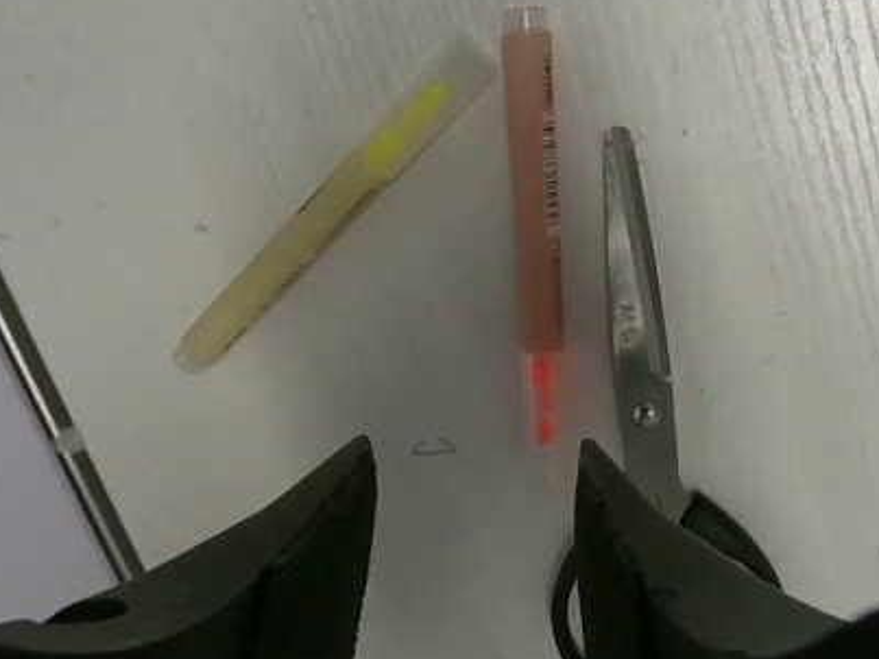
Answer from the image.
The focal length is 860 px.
Prompt: Does the pale yellowish stick at pixel 330,208 lie closer than 210 millimetres to the tips of the claw?
Response: yes

Prompt: What's the distance to the thin pink stick at pixel 533,188 from the camera position? No need to be exact. Spell it out.
Response: two hundred seven millimetres

Prompt: I need to center on the thin pink stick at pixel 533,188. Shift left or right?
Response: right

